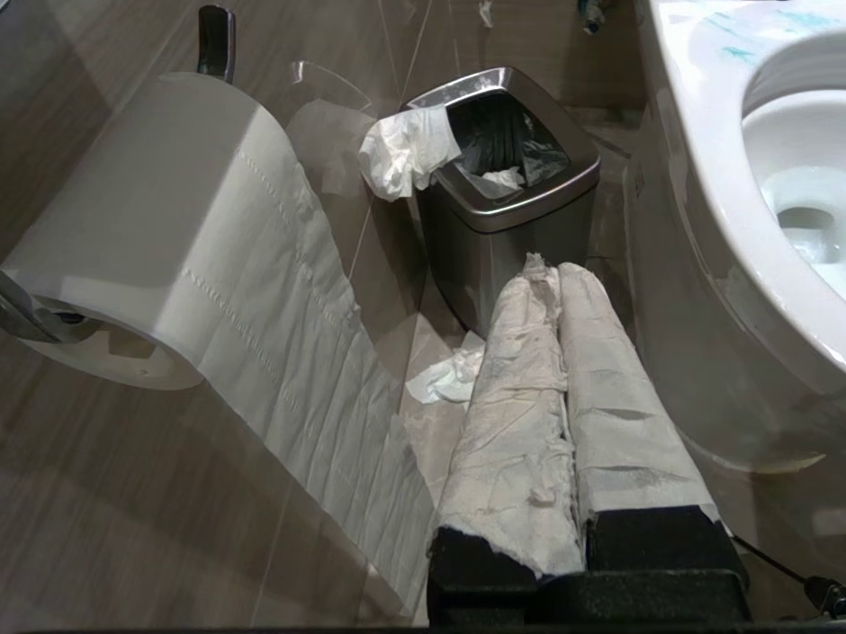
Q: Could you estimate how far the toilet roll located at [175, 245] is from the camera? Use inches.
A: Around 7.4 inches.
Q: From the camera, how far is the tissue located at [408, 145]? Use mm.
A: The camera is 659 millimeters from the tissue located at [408, 145].
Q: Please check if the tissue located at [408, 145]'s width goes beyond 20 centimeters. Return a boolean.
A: False
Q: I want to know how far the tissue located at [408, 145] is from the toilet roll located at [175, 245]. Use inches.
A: Looks like 19.7 inches.
